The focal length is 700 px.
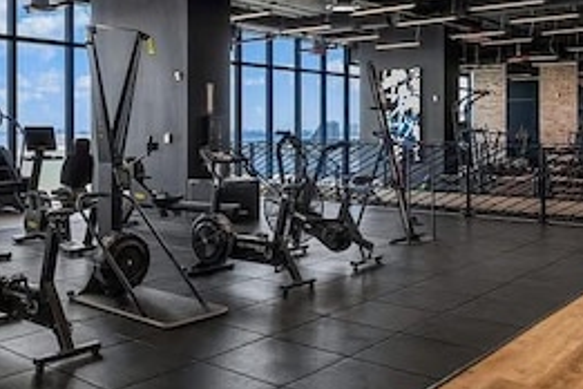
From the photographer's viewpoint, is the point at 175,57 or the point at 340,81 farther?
the point at 340,81

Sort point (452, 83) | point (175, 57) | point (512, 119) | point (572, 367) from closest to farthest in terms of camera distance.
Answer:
point (572, 367) < point (175, 57) < point (452, 83) < point (512, 119)

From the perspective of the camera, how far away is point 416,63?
17446 millimetres

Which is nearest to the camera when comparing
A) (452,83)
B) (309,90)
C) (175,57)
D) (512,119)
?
(175,57)

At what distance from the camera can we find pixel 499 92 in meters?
22.0

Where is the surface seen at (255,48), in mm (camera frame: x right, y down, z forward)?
(-983, -4031, 18858)

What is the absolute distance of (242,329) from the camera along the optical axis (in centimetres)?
489

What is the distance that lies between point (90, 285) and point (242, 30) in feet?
44.1

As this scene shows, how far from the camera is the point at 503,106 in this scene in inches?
862

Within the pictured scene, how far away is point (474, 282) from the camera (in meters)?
6.28

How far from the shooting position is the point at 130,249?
222 inches

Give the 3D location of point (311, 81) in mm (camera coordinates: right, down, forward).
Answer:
(590, -3387, 20587)

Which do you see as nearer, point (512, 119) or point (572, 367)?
point (572, 367)

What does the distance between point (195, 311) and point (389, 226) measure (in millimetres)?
4765

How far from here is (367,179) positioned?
7912 mm

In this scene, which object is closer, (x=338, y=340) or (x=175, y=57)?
(x=338, y=340)

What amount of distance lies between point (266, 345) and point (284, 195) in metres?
2.25

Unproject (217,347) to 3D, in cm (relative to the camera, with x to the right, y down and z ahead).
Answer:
(-47, 95, 450)

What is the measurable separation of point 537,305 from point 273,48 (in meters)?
14.7

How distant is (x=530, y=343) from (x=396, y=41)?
45.9ft

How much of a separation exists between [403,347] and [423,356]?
0.66 feet

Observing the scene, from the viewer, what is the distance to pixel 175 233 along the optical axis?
9.11 m

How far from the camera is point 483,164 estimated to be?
13.9m
